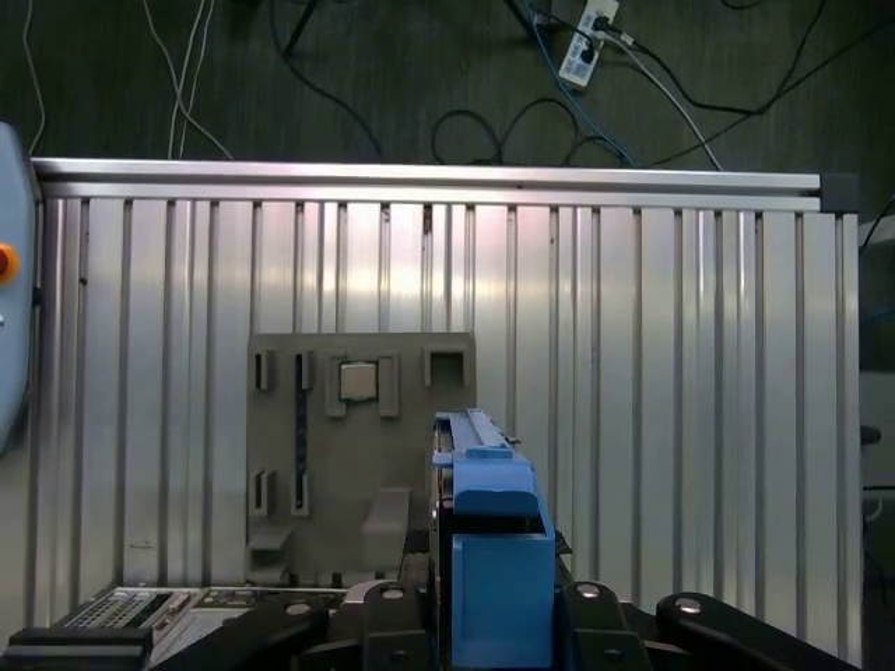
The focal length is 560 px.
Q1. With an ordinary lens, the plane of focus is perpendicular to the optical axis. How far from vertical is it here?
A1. 87°

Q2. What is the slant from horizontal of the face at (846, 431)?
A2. 0°

